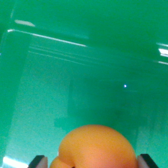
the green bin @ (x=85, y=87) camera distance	20.7 centimetres.
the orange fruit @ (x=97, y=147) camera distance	12.8 centimetres.
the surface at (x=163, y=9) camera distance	12.7 centimetres.
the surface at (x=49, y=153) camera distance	20.9 centimetres.
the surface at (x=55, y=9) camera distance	17.0 centimetres.
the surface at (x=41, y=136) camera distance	20.9 centimetres.
